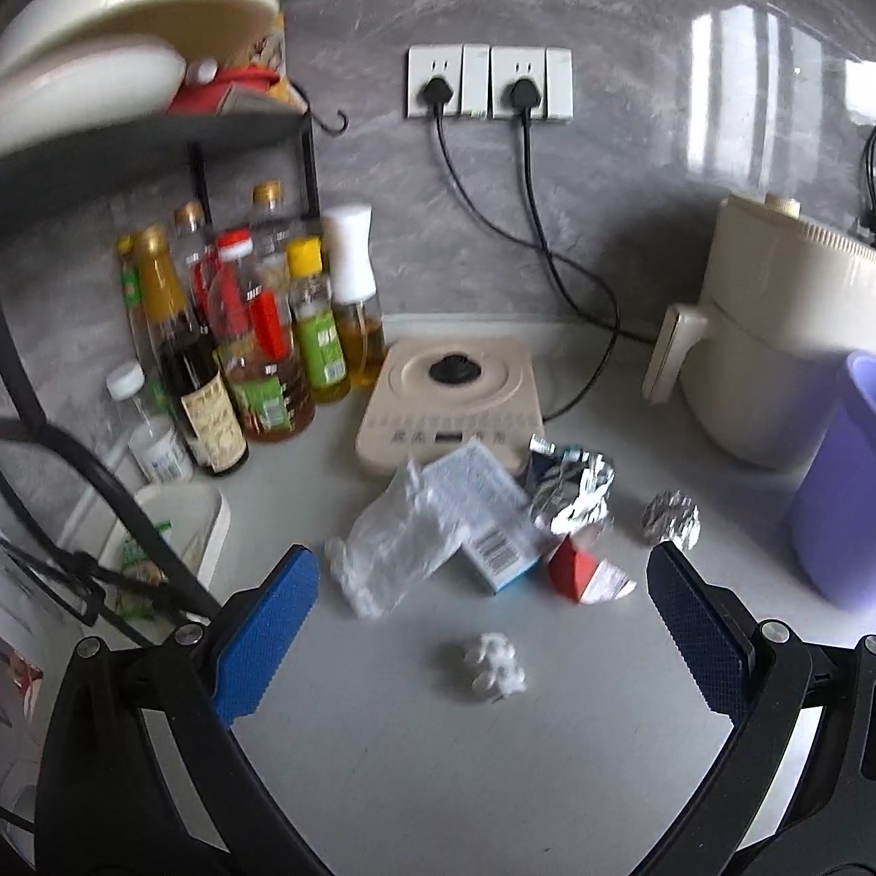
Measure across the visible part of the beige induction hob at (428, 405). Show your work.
True size ≈ 17.4 cm
Edges: (366, 405), (540, 405)
Apparent size = 540 − 366 = 174 px
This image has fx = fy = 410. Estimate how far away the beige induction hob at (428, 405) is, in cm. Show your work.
Depth = focal length × true size / apparent size = 410 × 17.4 / 174 = 41.0 cm
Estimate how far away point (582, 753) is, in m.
0.188
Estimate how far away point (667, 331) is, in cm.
37.7
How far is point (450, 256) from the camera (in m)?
0.461
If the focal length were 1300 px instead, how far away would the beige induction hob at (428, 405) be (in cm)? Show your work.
Depth = focal length × true size / apparent size = 1300 × 17.4 / 174 = 130.0 cm
